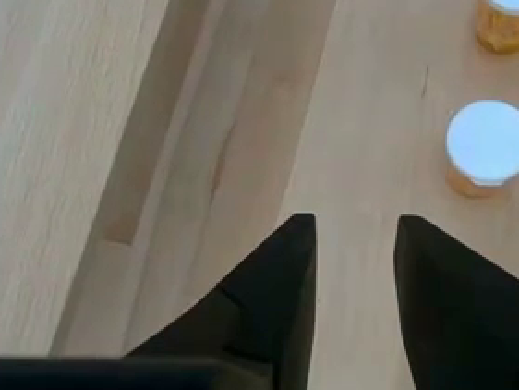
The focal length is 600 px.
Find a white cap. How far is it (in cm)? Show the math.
Position in the image: (488, 137)
Endpoints: (490, 100), (490, 185)
Size in the image = 185 - 100 = 85 px
True size ≈ 4.7 cm
Depth = focal length · true size / size in the image = 600 · 4.7 / 85 = 33.2 cm
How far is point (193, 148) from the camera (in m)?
0.417
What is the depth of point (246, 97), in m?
0.422
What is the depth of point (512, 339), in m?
0.063
